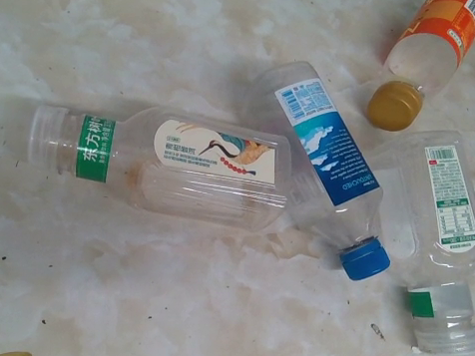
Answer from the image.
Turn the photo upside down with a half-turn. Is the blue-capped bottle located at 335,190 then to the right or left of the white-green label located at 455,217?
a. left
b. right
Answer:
b
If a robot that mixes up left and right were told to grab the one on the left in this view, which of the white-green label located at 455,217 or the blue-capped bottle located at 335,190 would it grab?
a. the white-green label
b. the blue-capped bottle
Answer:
a
